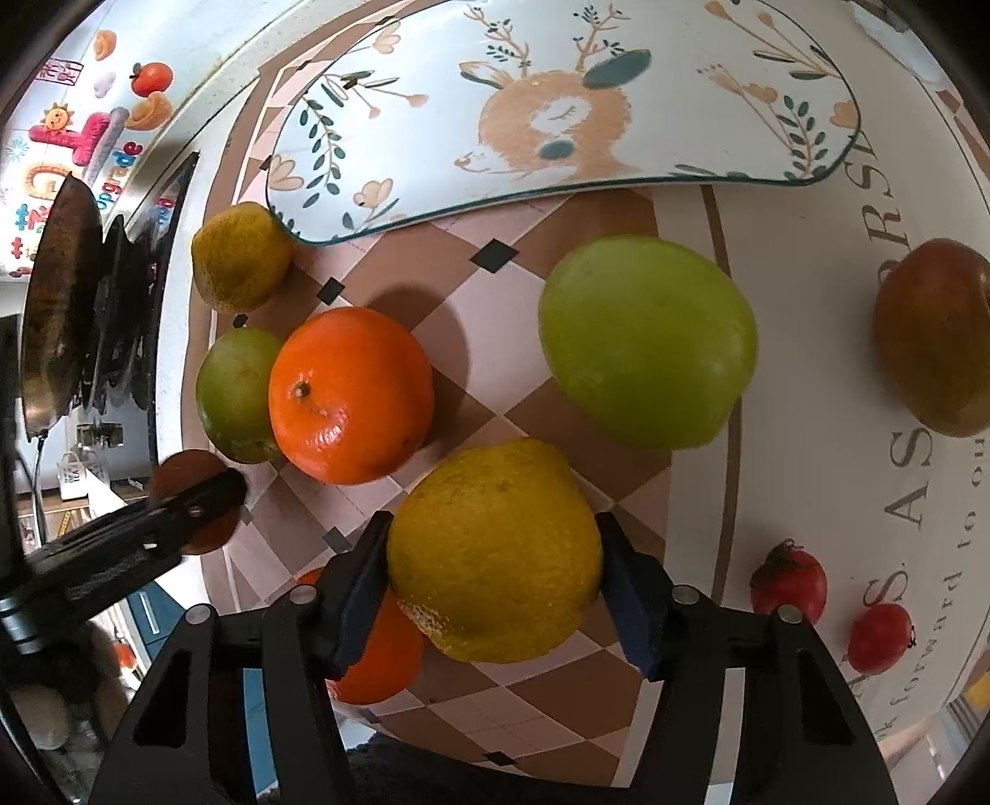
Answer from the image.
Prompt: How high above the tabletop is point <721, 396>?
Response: 4.5 cm

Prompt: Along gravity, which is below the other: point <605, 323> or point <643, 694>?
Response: Point <643, 694>

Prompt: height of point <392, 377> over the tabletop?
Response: 3.5 cm

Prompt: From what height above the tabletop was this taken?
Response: 13.1 cm

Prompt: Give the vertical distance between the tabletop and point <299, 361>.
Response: 4.8 cm

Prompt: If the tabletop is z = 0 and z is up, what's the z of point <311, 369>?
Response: 4.7 cm

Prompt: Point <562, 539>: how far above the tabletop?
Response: 4.5 cm

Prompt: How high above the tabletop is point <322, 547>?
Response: 0.0 cm

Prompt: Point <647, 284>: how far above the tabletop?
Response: 5.0 cm

